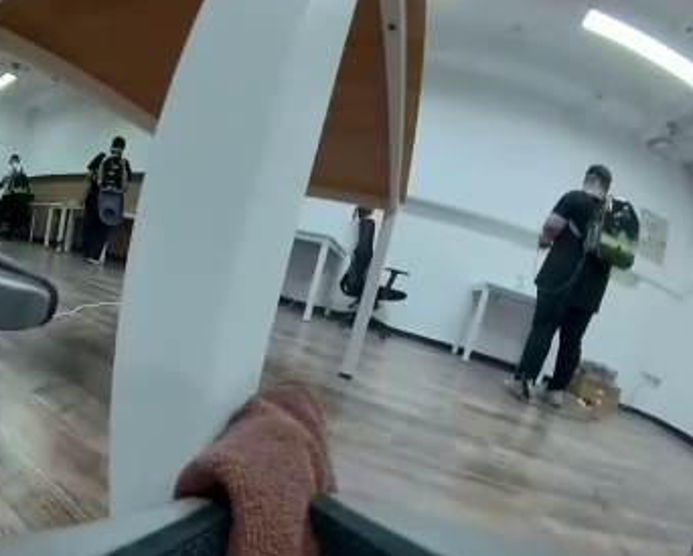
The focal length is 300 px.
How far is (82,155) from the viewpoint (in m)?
4.085

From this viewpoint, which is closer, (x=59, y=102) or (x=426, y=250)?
(x=426, y=250)

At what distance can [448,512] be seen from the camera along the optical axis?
455mm

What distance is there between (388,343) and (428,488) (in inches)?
75.40

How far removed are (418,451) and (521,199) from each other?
10.569 ft

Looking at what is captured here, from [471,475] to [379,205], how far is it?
0.967m

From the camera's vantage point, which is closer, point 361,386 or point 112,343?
point 112,343

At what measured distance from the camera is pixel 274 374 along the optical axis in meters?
0.954

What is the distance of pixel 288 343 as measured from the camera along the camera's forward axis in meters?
1.466

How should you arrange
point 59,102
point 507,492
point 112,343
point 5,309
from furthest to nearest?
1. point 59,102
2. point 112,343
3. point 507,492
4. point 5,309

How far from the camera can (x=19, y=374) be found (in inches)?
15.78

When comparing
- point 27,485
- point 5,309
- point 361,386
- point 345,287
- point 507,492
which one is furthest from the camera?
point 345,287

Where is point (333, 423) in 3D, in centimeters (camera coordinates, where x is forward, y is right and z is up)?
(71.0, -2.4, -35.9)

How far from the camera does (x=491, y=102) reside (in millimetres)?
3217

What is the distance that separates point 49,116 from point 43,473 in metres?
7.776

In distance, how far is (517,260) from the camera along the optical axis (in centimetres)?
317.2

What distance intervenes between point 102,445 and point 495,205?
3590 mm

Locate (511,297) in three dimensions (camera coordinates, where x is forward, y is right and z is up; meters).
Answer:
(2.672, 1.471, -0.128)

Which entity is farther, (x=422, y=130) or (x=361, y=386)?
(x=422, y=130)

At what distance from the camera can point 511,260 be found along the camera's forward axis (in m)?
3.180

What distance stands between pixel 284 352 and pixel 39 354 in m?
0.935

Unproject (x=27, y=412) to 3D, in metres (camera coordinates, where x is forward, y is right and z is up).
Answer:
(0.312, -0.541, -0.208)

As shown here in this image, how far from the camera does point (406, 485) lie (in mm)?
510
